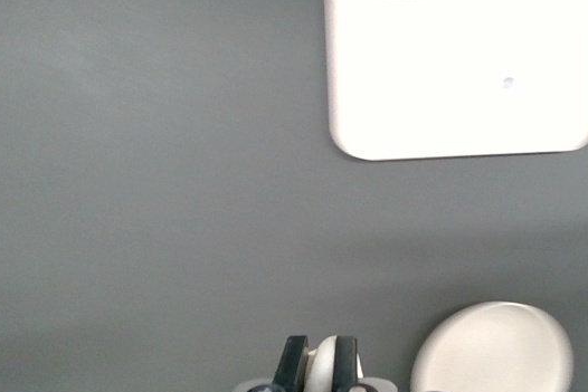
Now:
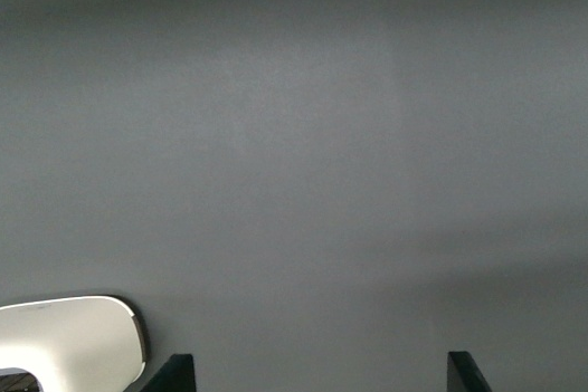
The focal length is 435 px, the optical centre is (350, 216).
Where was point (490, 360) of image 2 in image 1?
[158, 391]
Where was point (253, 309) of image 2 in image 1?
out of view
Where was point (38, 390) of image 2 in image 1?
out of view
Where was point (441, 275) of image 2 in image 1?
[88, 283]
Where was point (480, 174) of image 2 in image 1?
[140, 157]
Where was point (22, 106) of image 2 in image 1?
out of view
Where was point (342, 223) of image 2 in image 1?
out of view
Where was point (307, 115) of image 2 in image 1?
out of view
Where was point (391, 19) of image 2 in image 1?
out of view
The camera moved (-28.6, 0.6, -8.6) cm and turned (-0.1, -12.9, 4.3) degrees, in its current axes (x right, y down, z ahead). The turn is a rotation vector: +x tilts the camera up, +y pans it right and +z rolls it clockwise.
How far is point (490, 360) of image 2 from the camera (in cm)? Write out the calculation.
Same point in image 1: (158, 391)
Lens distortion: small
With the camera's turn undone = (158, 391) rotated by (0.1, 12.9, -4.3) degrees = (278, 388)
Disparity in x = 278 - 490 = -212 px
Pixels from centre = 278 - 350 = -72 px
Depth = (focal length × move right - pixels from centre × move ahead) / disparity = (435 × (-28.6) - (-72) × (-8.6)) / (-212) = (-12441 - 619.2) / (-212) = -13060.2 / (-212) = 61.6 cm
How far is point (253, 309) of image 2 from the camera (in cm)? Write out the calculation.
Same point in image 1: out of view, so can't triangulate
Depth ≈ 60.7 cm
